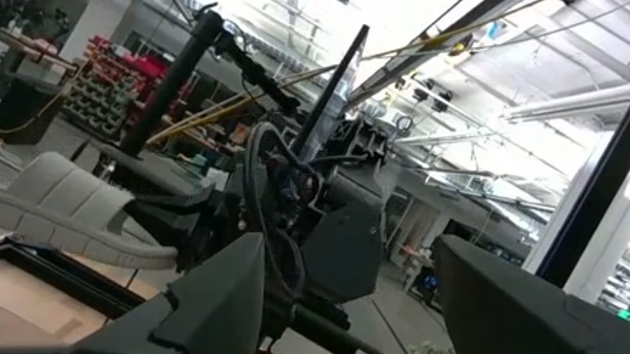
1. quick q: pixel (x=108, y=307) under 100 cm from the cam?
yes
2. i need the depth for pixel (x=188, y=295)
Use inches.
2.9 in
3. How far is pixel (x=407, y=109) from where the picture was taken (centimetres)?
544.7 cm
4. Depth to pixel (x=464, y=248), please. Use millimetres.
95 mm
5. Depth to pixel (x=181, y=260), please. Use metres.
0.417 m
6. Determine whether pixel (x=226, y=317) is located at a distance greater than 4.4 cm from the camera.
yes
